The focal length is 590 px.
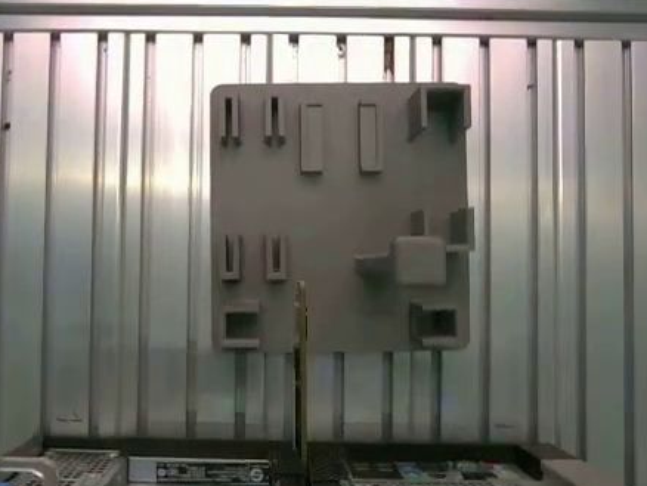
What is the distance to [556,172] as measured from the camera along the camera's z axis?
0.51m

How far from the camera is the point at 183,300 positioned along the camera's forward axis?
0.47 meters

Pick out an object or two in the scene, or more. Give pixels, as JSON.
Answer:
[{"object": "ram", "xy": [302, 364]}]

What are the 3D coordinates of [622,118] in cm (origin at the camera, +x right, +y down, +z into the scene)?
(24.8, -10.3, 51.3)

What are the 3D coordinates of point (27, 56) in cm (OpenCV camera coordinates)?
(-24.7, -15.6, 46.7)

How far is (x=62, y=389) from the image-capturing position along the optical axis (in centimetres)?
45.4

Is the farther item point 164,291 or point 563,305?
point 563,305

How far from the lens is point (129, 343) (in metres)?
0.46

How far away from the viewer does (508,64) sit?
50.6cm

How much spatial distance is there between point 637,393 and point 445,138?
26.1cm

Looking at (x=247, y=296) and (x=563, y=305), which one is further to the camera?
(x=563, y=305)

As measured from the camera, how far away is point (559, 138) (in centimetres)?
50.7

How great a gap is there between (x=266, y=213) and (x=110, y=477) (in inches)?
8.98

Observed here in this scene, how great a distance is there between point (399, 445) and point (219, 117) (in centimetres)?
29.2

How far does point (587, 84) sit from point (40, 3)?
461 mm

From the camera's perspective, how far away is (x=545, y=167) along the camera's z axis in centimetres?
50.4

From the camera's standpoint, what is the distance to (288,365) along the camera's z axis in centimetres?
47.1
